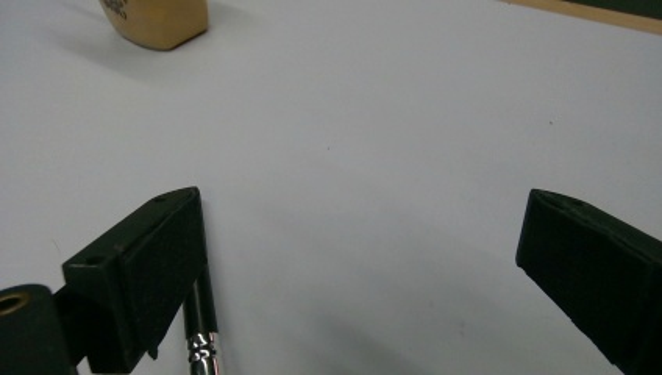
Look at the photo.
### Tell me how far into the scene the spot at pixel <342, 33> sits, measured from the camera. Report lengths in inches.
11.5 in.

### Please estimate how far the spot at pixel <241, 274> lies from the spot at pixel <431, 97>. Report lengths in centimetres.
17.1 cm.

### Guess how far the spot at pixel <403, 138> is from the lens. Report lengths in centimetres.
20.9 cm.

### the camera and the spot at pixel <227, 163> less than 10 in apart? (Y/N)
Y.

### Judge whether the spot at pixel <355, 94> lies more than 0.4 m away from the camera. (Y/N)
N.

